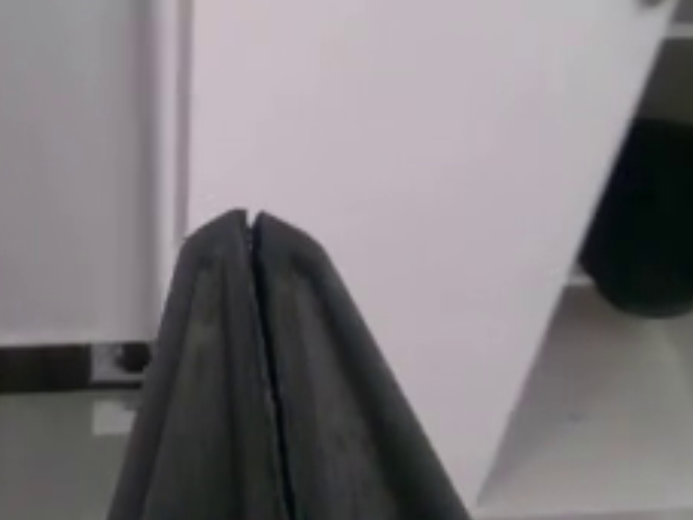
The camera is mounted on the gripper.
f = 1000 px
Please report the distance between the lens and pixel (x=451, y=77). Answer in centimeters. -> roughly 51.0 cm
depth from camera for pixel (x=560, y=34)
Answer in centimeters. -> roughly 50.7 cm
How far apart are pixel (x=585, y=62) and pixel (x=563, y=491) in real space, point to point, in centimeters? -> roughly 44.4 cm
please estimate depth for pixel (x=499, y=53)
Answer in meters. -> roughly 0.506 m
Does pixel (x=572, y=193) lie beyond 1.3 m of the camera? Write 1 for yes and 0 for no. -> 0
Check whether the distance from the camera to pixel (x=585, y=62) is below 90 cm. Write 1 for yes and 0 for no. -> 1
